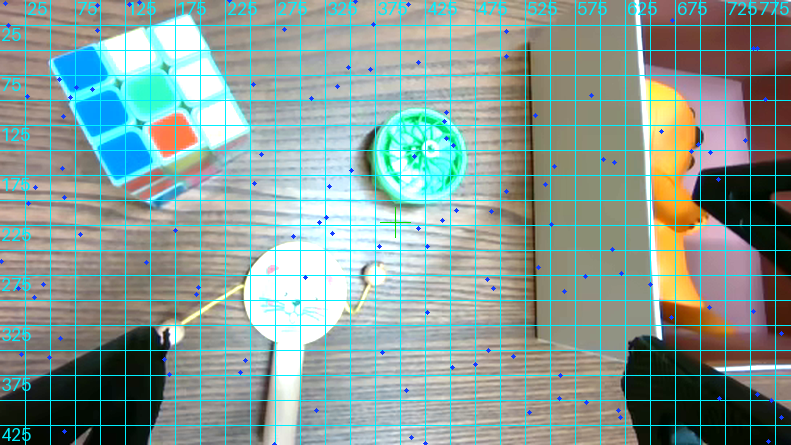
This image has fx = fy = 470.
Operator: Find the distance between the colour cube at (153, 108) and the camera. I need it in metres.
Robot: Roughly 0.186 m.
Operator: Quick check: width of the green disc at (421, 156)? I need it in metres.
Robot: Roughly 0.053 m.
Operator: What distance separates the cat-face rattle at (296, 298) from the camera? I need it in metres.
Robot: Roughly 0.235 m.
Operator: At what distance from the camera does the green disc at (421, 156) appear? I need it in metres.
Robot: Roughly 0.253 m.
